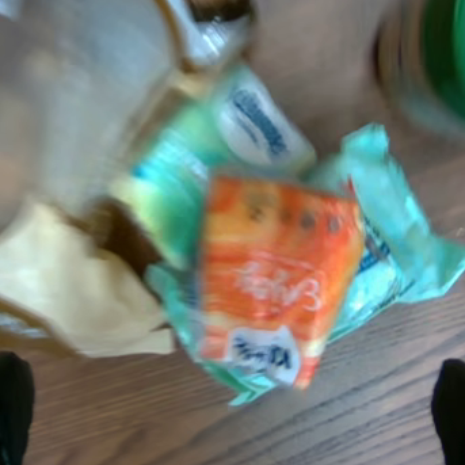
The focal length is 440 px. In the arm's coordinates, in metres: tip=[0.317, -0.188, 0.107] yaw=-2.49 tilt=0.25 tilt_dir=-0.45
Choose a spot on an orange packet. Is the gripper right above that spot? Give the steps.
Orange packet: at (284, 229)
Going straight down, the gripper lands at: (245, 285)
Offset right in the picture ≈ 0.012 m
Offset up in the picture ≈ 0.020 m
Picture right, in the arm's axes = (cos(yaw), sin(yaw)) = (cos(-2.49), sin(-2.49)) = (-0.795, -0.606)
Picture up, in the arm's axes = (-sin(yaw), cos(yaw)) = (0.606, -0.795)
Move = offset right · picture right + offset up · picture up = 0.012 · (-0.795, -0.606) + 0.020 · (0.606, -0.795) = (0.003, -0.023) m
Target = tip + move = (0.317, -0.188) + (0.003, -0.023) = (0.320, -0.211) m
Length of the move = √(0.003² + (-0.023)²) = 0.023 m
Lined up (within 0.02 m)? 0.023 ≥ 0.02, so no
